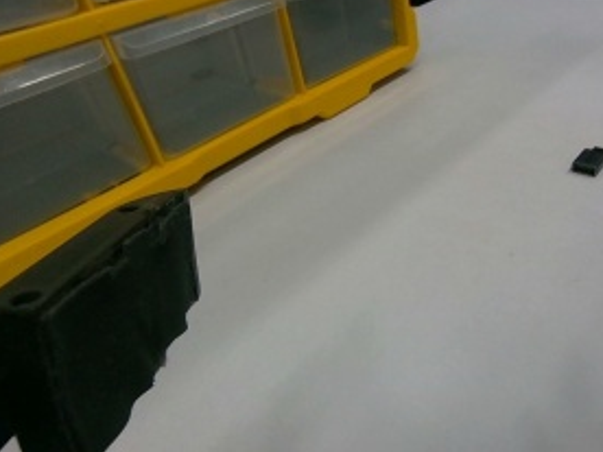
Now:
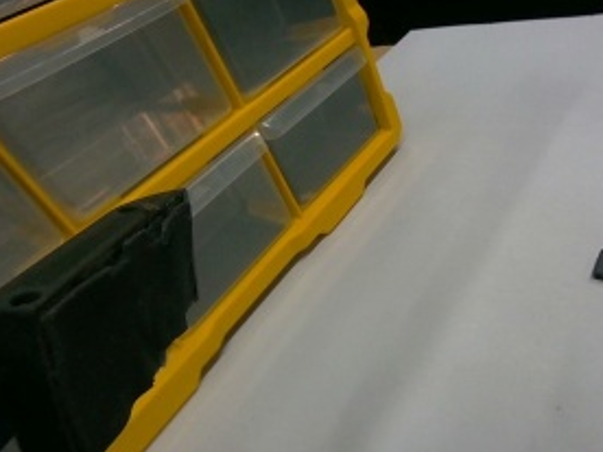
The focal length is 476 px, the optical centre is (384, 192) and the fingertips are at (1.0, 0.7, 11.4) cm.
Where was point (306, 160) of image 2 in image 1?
[321, 43]
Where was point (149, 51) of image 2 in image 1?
out of view
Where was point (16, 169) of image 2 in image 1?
out of view
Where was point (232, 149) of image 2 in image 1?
out of view
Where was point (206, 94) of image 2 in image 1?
out of view
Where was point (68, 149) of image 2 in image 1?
out of view
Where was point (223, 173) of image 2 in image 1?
[238, 11]
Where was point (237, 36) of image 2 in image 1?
out of view
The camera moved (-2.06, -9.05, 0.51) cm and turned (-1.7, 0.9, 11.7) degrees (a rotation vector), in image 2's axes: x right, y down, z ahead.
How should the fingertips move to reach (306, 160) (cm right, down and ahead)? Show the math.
Same point in image 1: (321, 43)
Lens distortion: small
Corrected for the turn = (321, 43) rotated by (1.7, -0.9, -11.7) degrees = (282, 44)
Shift in y = 44 - 160 = -116 px
Pixels from centre = 44 - 192 = -148 px
Depth = (focal length * move down - pixels from centre * move ahead) / shift = (476 * (-9.05) - (-148) * 0.51) / (-116) = (-4307.8 - (-75.48)) / (-116) = -4232.32 / (-116) = 36.5 cm
Right of the camera = (x - centre x) * depth / focal length = (306 - 384) * 36.5 / 476 = -6.0 cm
Down from the camera = (y - centre y) * depth / focal length = (160 - 192) * 36.5 / 476 = -2.5 cm
From the fingertips = (right, down, depth) - fingertips = (-6.0, -2.5, 36.5) - (1.0, 0.7, 11.4) = (-7.0, -3.2, 25.1) cm
If I closed now, would that point be between the fingertips? no
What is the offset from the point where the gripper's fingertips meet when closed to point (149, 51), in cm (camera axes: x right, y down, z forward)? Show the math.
Same point in image 1: out of view, so can't triangulate
Estimated depth ≈ 25.7 cm
Right of the camera = (x - centre x) * depth / focal length = (149 - 384) * 25.7 / 476 = -12.7 cm
Down from the camera = (y - centre y) * depth / focal length = (51 - 192) * 25.7 / 476 = -7.6 cm
From the fingertips = (right, down, depth) - fingertips = (-12.7, -7.6, 25.7) - (1.0, 0.7, 11.4) = (-13.7, -8.3, 14.3) cm
If I closed now, would that point be between the fingertips? no
